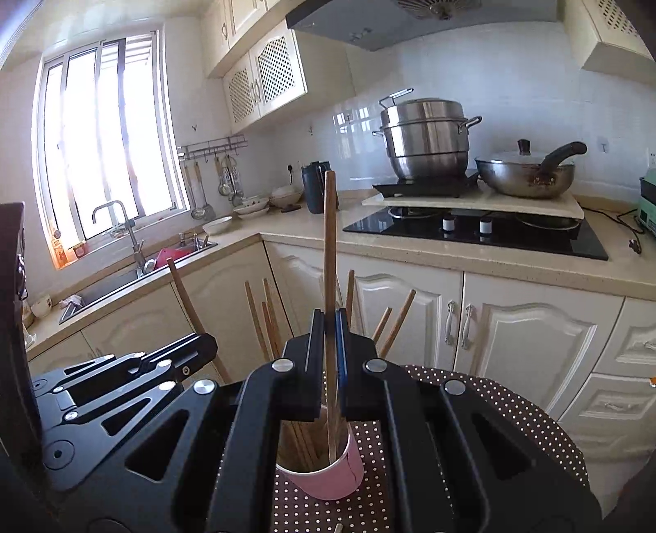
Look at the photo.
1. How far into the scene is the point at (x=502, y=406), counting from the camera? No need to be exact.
24 centimeters
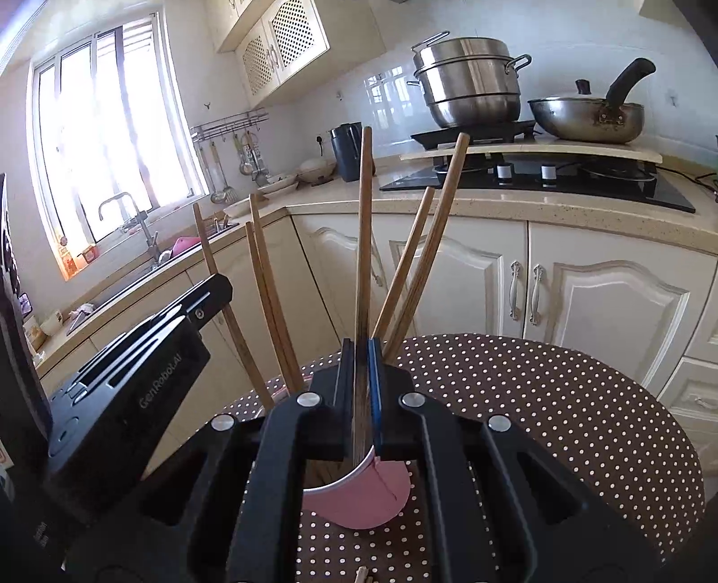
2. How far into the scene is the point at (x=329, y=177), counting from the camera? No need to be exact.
141 centimeters
